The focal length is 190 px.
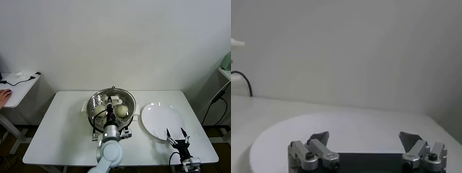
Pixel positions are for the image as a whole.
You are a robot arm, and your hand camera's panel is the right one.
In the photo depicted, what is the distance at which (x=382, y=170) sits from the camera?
13.7 cm

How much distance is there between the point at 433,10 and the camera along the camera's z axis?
22.72 inches

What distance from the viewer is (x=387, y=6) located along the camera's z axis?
23.00 inches

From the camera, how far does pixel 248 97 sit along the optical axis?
675 mm

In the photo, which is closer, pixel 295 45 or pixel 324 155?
pixel 324 155

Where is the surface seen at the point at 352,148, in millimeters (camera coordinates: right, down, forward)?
(13, 128, 379)

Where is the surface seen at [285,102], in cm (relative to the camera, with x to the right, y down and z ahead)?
(-21.2, 5.5, 65.4)

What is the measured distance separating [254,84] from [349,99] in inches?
13.39

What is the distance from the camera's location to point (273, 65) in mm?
651

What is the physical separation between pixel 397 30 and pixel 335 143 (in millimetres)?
411

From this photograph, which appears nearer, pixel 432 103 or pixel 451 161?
pixel 451 161

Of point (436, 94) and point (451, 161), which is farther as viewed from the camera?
point (436, 94)

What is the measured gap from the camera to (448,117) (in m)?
0.652

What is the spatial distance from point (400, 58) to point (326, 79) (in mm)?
263

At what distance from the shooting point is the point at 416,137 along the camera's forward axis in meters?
0.191

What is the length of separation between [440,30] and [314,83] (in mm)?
456

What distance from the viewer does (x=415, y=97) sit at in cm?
64.4
